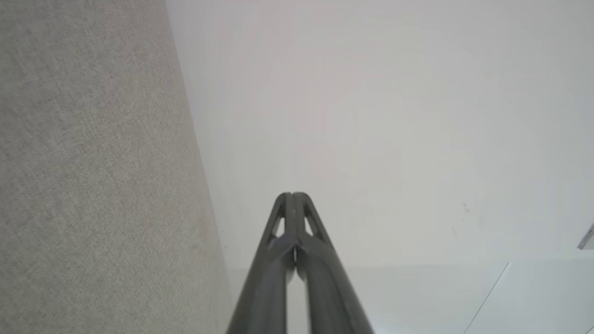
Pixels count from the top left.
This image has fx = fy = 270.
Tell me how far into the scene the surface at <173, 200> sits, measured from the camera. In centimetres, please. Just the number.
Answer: 31.8
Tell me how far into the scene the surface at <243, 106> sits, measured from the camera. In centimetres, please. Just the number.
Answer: 58.0
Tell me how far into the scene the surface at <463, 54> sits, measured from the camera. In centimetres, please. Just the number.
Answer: 49.2
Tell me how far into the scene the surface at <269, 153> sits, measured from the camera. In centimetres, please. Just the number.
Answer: 63.9
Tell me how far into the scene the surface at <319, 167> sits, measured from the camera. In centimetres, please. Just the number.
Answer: 65.0
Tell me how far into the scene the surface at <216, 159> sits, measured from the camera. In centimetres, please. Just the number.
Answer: 65.3
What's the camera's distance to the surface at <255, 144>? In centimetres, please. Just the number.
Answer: 62.7
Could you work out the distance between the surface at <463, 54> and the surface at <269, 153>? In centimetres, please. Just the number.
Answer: 43.6
